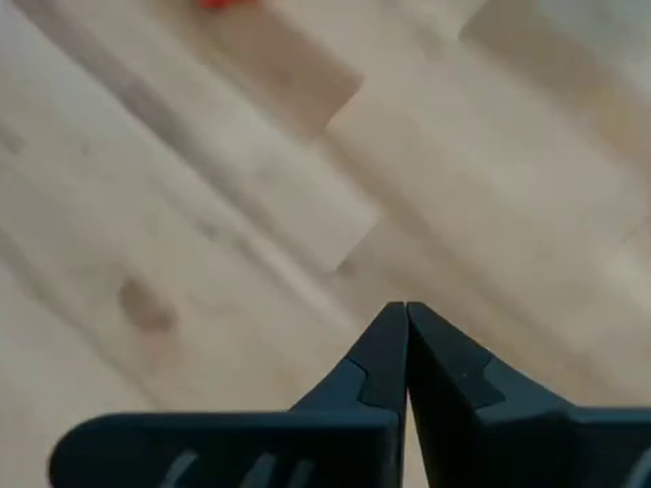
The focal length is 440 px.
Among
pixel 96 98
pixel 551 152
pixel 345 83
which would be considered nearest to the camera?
pixel 551 152

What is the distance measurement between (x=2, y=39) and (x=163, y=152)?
113 mm

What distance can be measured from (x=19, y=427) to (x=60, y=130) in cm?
14.6

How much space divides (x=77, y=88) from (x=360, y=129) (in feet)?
0.484

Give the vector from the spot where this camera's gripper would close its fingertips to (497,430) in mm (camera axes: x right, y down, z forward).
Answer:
(-1, 4, -57)

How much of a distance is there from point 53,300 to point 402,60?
0.204 meters

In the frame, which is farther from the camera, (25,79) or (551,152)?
(25,79)

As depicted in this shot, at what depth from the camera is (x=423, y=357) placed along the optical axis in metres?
0.080

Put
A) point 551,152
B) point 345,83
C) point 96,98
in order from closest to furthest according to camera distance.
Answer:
point 551,152, point 345,83, point 96,98

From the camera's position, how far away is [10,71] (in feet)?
0.799

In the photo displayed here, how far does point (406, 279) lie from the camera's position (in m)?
0.193

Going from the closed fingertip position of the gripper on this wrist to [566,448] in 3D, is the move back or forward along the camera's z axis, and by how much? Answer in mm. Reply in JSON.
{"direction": "back", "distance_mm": 73}

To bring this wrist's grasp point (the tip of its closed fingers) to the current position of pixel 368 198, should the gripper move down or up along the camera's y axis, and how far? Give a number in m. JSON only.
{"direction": "up", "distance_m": 0.039}

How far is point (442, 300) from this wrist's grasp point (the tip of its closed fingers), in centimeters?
8.8

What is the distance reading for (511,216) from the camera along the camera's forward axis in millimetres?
187

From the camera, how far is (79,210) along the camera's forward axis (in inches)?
8.95

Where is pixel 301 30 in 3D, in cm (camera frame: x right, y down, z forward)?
(-1.1, -10.4, 21.5)

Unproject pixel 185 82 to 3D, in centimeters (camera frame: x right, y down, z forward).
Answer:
(-6.9, -8.0, 22.4)

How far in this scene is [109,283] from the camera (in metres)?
0.220

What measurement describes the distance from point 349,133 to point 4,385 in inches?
8.08

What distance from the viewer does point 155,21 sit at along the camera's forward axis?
23.1 cm

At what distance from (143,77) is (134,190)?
5.8 cm

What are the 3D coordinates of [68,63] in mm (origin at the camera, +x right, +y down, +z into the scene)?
(-132, -93, 238)

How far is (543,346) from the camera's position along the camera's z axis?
0.179 m

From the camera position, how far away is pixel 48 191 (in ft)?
0.760

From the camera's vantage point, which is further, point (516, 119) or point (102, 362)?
point (102, 362)

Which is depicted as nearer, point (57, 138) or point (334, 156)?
point (334, 156)
